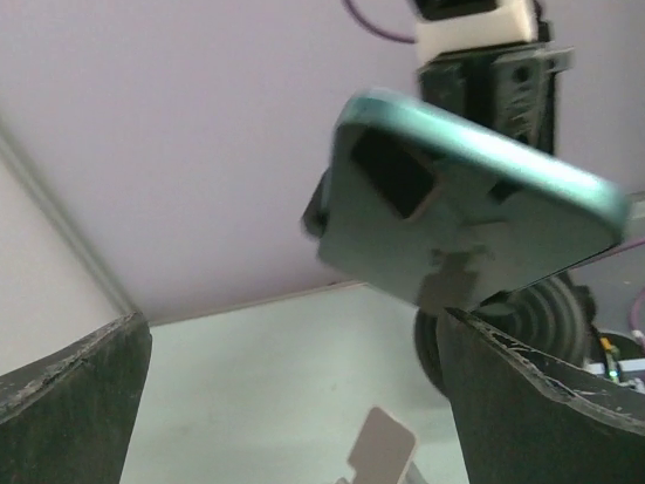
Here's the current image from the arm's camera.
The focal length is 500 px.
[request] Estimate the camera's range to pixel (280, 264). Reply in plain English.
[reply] 0.94 m from the camera.
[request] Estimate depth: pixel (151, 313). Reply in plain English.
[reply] 1.07 m from the camera.
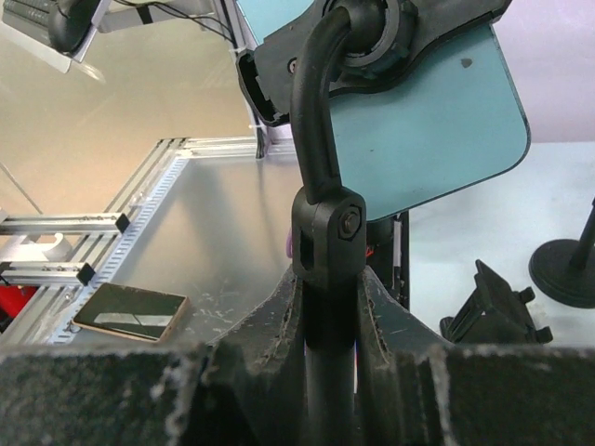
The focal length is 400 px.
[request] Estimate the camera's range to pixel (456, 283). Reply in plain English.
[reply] 0.54 m from the camera.
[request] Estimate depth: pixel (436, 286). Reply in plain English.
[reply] 0.55 m from the camera.
